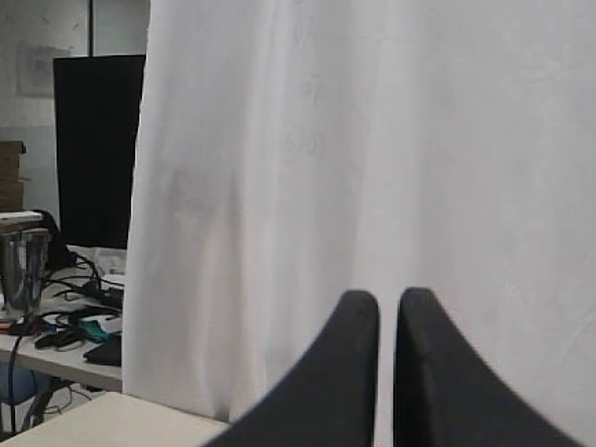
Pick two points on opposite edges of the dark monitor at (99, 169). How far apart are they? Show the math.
Physical size ≈ 36.3 cm
Opposite edges: (99, 57), (99, 246)
Size in pixels = 246 - 57 = 189 px
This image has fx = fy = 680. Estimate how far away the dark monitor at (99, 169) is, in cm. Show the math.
Depth = focal length × physical size / size in pixels = 680 × 36.3 / 189 = 130.6 cm
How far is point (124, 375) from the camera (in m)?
1.031
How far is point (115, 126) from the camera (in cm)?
129.6
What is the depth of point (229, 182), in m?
0.914
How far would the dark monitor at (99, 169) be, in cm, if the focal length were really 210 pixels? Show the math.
Depth = focal length × physical size / size in pixels = 210 × 36.3 / 189 = 40.3 cm
